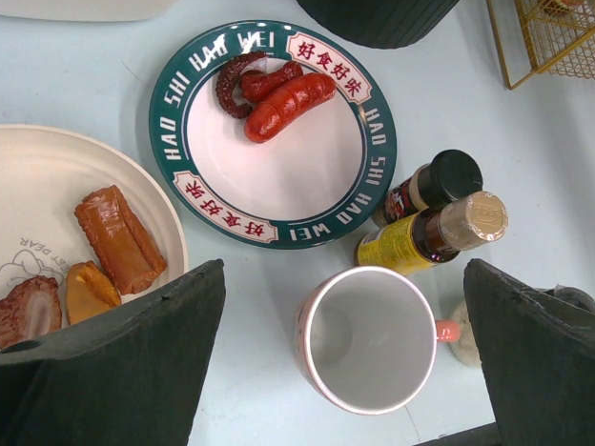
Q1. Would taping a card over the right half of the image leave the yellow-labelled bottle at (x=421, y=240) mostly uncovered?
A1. no

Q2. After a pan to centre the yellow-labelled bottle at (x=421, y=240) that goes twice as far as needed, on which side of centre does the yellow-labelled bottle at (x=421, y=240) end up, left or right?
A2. left

